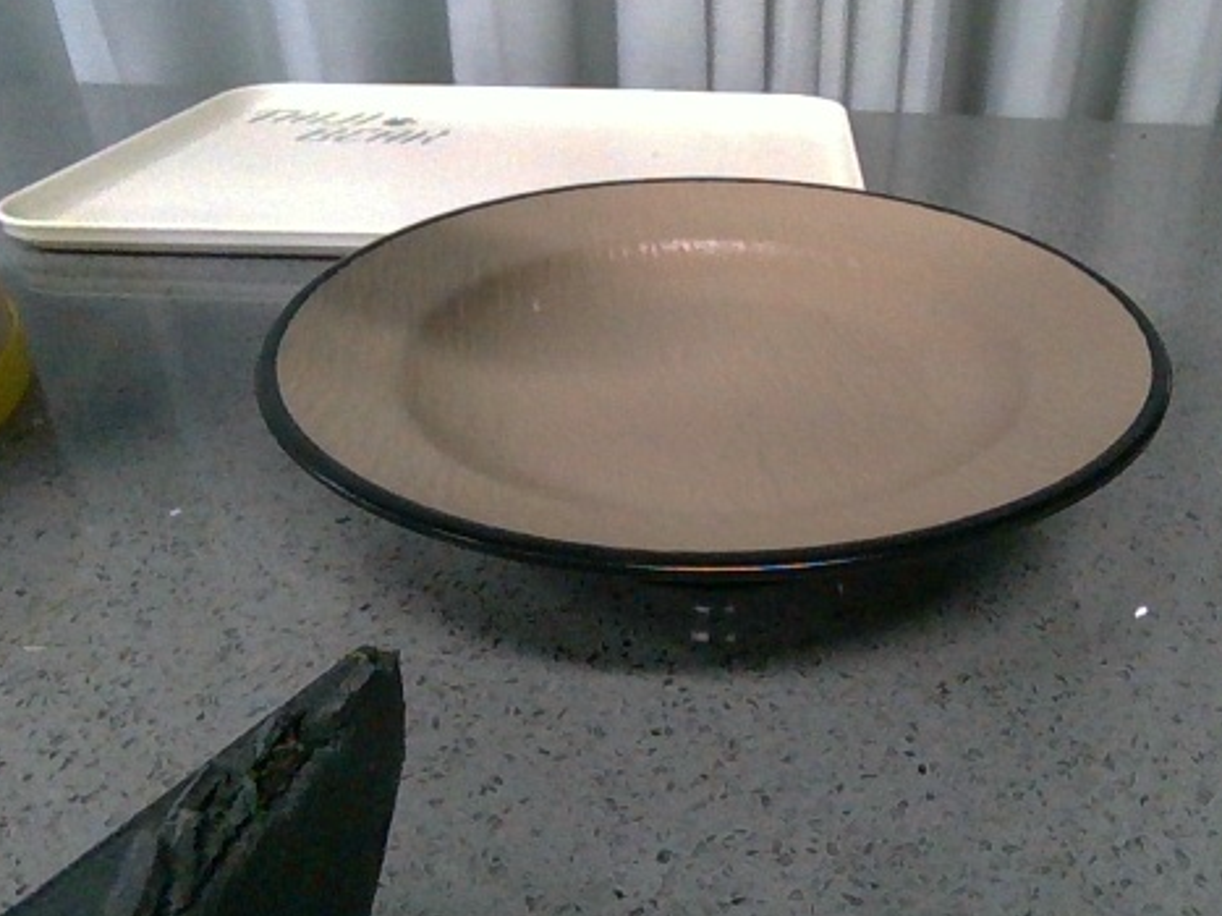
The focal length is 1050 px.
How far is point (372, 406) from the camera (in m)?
0.238
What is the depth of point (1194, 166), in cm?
59.0
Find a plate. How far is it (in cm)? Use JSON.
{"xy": [718, 372], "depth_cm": 30.3}
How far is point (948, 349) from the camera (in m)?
0.300
